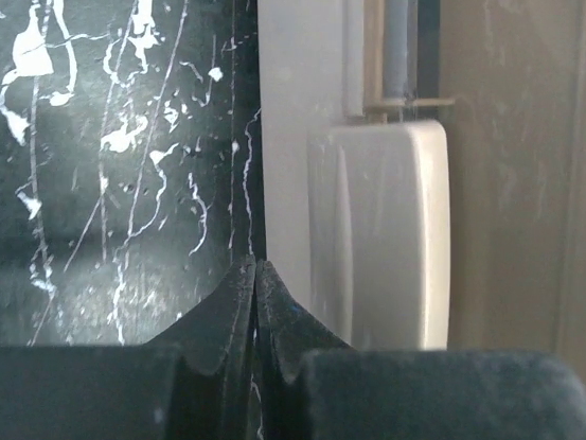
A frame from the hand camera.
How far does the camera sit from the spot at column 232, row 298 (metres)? 0.104 metres
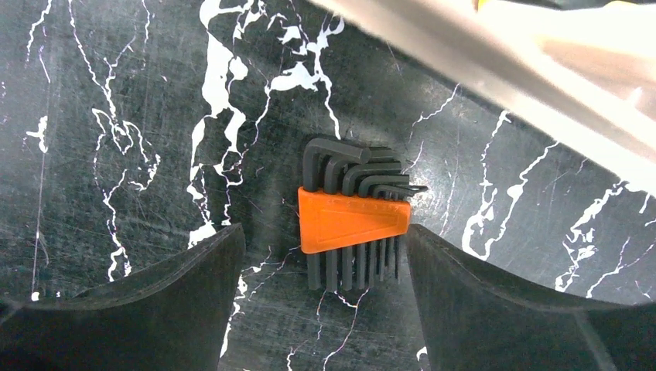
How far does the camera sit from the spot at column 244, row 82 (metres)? 0.138 metres
